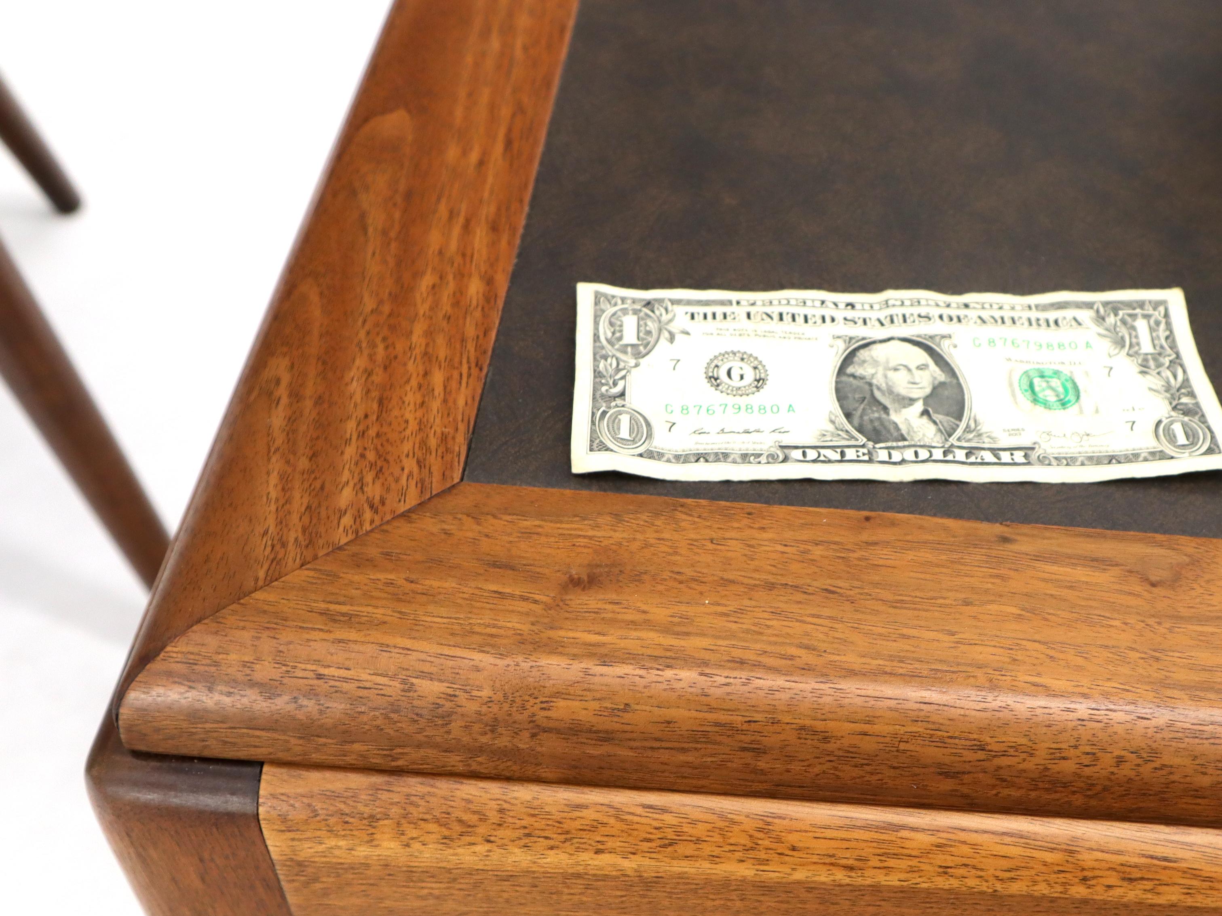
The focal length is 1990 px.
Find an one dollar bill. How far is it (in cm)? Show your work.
Pixel: (889, 385)
Edges: (580, 380), (1213, 394)
Apparent size = sqrt((1213 - 580)^2 + (394 - 380)^2) = 633 px
Actual size: about 15.5 cm
Distance = focal length * actual size / apparent size = 1990 * 15.5 / 633 = 48.7 cm
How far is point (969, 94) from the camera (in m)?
0.59
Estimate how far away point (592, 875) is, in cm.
43.0
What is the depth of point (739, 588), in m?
0.44
